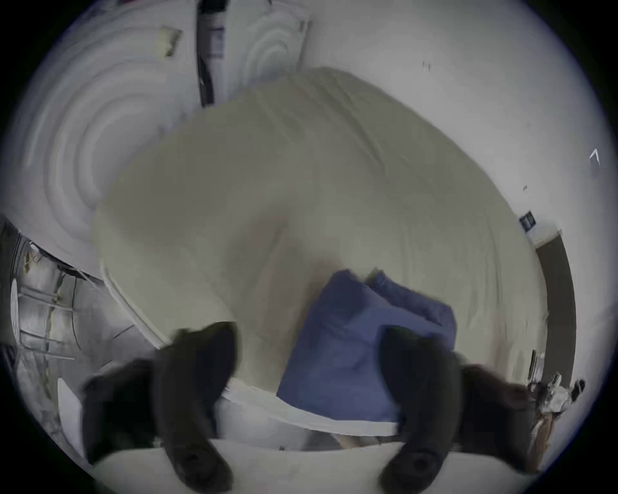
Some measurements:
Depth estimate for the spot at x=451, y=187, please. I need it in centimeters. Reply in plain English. That's 39.9 cm.
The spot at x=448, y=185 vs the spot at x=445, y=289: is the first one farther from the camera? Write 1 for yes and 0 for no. 1
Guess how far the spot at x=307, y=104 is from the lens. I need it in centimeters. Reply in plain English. Somewhere near 36.3 cm.
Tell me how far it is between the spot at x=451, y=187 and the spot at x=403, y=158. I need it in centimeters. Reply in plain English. approx 18.4 cm
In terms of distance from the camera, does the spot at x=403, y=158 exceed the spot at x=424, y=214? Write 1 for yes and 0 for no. 1
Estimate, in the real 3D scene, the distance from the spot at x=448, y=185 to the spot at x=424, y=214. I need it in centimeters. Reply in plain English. Around 21.3 cm, point to point.
